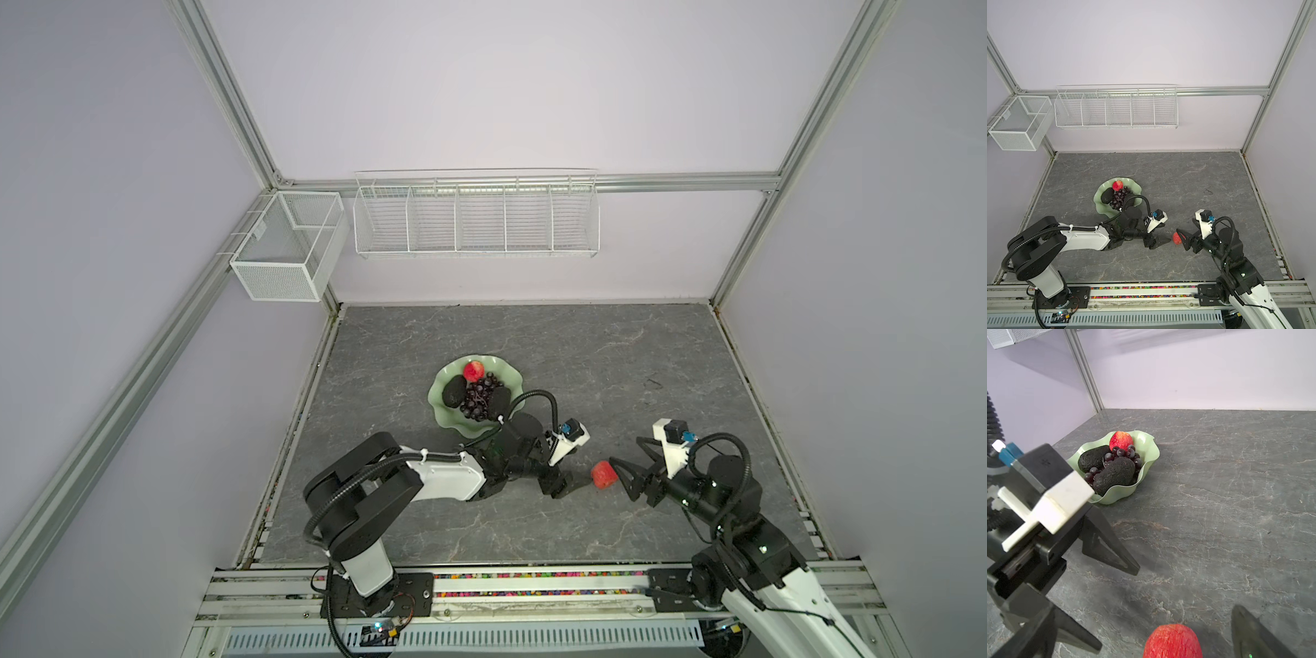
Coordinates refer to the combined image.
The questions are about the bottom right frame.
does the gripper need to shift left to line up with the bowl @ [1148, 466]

No.

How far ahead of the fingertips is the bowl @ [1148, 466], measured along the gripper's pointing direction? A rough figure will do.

The fingertips would draw level with the bowl @ [1148, 466] after a forward move of 0.31 meters.

